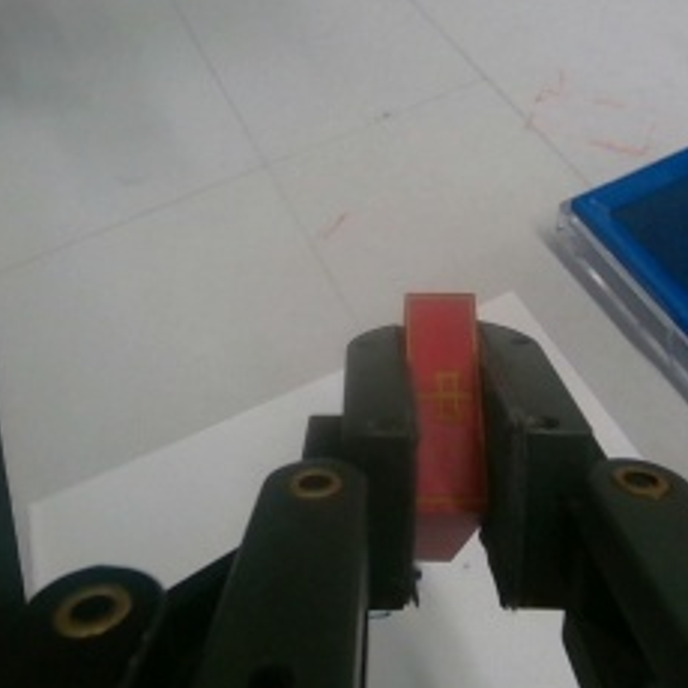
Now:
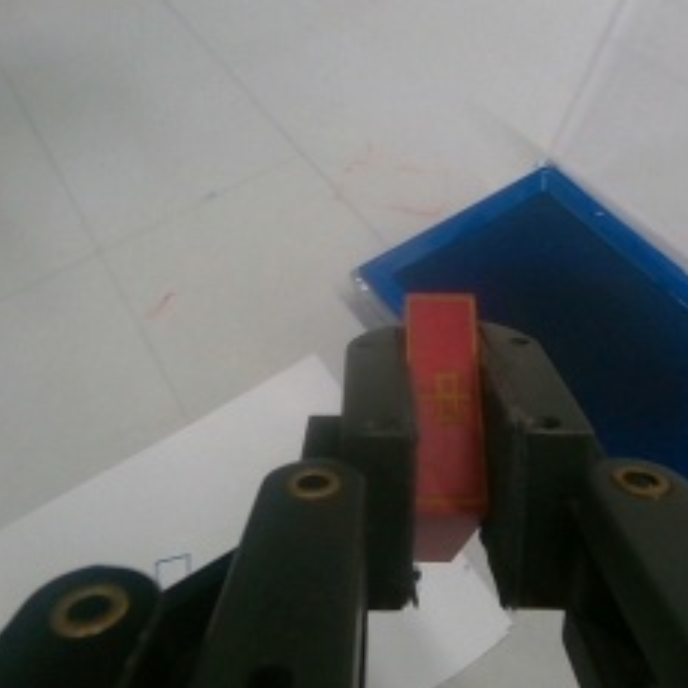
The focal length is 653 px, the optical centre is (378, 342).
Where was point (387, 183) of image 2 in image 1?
[583, 116]
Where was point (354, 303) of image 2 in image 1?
[552, 239]
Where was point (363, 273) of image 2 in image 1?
[575, 207]
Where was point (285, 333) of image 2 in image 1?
[475, 267]
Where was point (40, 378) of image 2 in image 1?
[206, 291]
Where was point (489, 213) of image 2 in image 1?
out of view
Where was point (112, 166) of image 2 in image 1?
[276, 77]
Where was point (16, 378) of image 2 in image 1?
[181, 289]
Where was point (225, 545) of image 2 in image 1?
hidden
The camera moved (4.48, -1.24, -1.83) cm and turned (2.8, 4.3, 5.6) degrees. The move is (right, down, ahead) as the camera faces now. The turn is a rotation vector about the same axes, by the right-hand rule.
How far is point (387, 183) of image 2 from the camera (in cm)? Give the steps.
Same point in image 1: (583, 116)
Lens distortion: small
Corrected for the turn = (583, 116) rotated by (-2.8, -4.3, -5.6) degrees = (507, 139)
Shift in x = 507 - 387 = 120 px
Pixels from centre = 507 - 378 = 129 px
Depth = (focal length * move right - pixels from centre * move ahead) / shift = (653 * 4.48 - 129 * (-1.83)) / 120 = (2925.44 - (-236.07)) / 120 = 3161.51 / 120 = 26.3 cm
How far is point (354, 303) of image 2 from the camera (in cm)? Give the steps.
Same point in image 1: (552, 239)
Lens distortion: small
Corrected for the turn = (552, 239) rotated by (-2.8, -4.3, -5.6) degrees = (490, 259)
Shift in x = 490 - 354 = 136 px
Pixels from centre = 490 - 378 = 112 px
Depth = (focal length * move right - pixels from centre * move ahead) / shift = (653 * 4.48 - 112 * (-1.83)) / 136 = (2925.44 - (-204.96)) / 136 = 3130.4 / 136 = 23.0 cm
